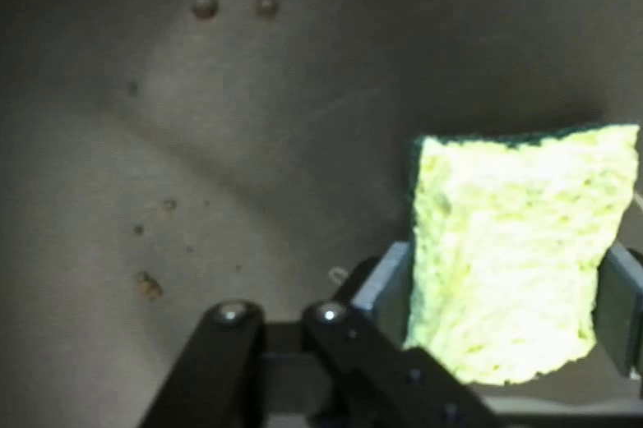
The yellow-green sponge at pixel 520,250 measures 4.6 cm across.
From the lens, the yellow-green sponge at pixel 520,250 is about 14.2 cm away.
